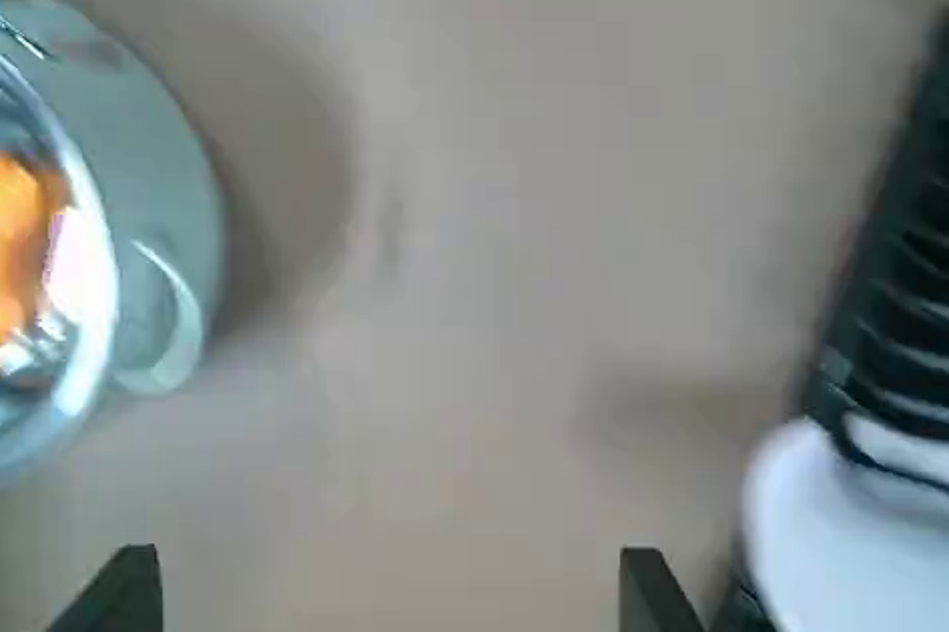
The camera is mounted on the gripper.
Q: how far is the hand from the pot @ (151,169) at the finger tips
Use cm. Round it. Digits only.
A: 31
